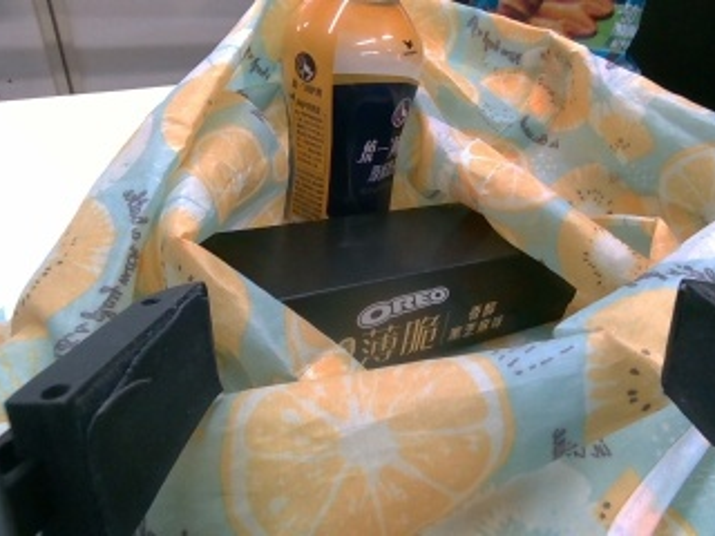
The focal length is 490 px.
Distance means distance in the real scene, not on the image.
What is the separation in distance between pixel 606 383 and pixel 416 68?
0.148 m

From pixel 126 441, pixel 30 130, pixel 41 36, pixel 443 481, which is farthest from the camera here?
pixel 41 36

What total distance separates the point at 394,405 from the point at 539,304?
16.6cm

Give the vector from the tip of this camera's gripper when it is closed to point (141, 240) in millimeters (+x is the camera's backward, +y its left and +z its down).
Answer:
(-22, 68, -3)

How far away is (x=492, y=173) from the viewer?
19.3 cm

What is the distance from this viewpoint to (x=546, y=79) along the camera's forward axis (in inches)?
8.56

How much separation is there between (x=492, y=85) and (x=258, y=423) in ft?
0.648

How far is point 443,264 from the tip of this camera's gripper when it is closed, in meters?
0.087

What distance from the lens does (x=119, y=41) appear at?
1422 mm

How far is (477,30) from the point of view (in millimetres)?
230

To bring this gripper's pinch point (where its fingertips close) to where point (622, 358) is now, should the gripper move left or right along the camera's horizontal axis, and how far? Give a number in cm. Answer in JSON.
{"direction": "right", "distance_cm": 3.8}

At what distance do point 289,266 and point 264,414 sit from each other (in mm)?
97

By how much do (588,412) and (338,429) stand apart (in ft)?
0.155

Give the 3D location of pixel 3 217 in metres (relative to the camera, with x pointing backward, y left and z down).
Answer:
(-0.295, 0.205, -0.029)

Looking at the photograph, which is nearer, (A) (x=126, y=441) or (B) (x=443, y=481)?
(A) (x=126, y=441)

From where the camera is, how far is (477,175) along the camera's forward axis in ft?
0.638

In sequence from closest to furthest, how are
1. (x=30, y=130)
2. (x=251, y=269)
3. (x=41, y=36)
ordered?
(x=251, y=269) → (x=30, y=130) → (x=41, y=36)

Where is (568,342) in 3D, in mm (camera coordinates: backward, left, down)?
(-91, -41, 14)

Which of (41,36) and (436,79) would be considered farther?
(41,36)

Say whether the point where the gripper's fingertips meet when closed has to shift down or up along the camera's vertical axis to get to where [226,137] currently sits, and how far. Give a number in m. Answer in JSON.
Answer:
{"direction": "up", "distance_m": 0.039}

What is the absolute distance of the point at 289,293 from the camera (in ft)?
0.552

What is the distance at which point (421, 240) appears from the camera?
20.3 cm

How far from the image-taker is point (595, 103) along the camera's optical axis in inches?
7.83

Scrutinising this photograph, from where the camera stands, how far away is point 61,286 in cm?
12.3

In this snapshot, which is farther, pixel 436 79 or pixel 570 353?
pixel 436 79

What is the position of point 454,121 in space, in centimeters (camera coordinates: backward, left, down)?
(-22.7, -4.6, -6.9)

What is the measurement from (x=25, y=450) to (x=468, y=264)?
16.0 centimetres
